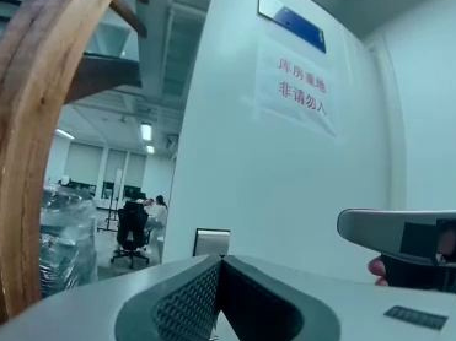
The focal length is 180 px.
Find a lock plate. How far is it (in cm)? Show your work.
Pixel: (210, 243)
Opposite edges: (194, 242), (229, 242)
Size in the image = 229 - 194 = 35 px
True size ~ 6.7 cm
Depth = focal length * true size / size in the image = 180 * 6.7 / 35 = 34.5 cm
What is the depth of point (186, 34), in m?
1.427
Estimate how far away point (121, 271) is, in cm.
219.9
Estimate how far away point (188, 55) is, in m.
1.713
